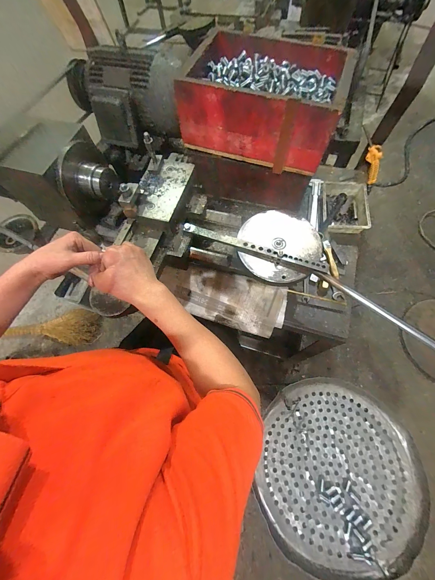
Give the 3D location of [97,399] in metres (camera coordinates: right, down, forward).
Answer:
(-0.116, 0.105, 0.227)

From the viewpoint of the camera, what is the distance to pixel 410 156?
1845 millimetres

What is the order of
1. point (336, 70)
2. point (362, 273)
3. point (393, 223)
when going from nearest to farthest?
point (336, 70) < point (362, 273) < point (393, 223)

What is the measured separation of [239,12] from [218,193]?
791 millimetres

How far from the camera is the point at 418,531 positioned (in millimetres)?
510

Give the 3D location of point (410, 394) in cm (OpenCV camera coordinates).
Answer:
(96.3, 52.0, 117.7)

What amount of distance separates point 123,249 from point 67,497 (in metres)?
0.282

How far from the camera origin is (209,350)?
1.103 ft

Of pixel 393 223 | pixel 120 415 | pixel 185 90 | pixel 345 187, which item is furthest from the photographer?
pixel 393 223

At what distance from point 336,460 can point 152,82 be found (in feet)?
3.593

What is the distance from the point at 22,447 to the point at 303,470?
2.148 ft

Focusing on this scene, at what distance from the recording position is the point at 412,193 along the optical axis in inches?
66.23

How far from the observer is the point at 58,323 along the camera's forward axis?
1367 mm

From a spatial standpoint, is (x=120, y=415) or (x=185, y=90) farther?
(x=185, y=90)

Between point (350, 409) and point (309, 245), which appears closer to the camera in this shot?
point (309, 245)

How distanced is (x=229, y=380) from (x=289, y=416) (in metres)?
0.396

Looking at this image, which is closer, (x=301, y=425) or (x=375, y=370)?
(x=301, y=425)

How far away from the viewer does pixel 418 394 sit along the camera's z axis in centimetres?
116.7

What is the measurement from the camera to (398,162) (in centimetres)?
180.2

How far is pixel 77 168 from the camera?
0.525m

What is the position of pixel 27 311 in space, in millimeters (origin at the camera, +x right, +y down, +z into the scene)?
(-1199, 137, 1483)

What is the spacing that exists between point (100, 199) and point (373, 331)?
1.412 metres

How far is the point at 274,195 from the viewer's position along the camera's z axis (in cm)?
72.3
